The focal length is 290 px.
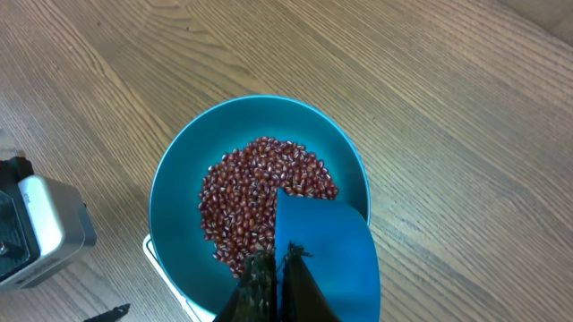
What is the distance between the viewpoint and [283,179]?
10.45 inches

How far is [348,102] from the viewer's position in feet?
1.07

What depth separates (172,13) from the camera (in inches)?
15.16

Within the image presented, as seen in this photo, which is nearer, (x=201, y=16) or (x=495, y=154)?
(x=495, y=154)

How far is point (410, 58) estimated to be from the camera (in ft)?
1.07

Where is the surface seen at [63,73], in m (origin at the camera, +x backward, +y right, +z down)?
(-0.391, -0.300, -0.117)

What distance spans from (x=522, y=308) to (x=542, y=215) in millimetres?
89

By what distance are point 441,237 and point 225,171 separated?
22.1 centimetres

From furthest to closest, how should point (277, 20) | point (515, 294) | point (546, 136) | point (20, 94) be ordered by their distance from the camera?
point (20, 94)
point (277, 20)
point (546, 136)
point (515, 294)

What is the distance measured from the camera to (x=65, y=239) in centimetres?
12.9

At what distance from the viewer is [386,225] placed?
0.962 ft

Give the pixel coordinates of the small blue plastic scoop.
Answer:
(327, 255)

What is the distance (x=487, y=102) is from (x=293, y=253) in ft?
1.04

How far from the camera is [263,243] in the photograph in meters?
0.26

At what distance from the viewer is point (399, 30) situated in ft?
1.10

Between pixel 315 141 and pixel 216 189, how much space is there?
0.10 m

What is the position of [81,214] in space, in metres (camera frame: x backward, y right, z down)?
(-0.148, -0.104, 0.028)
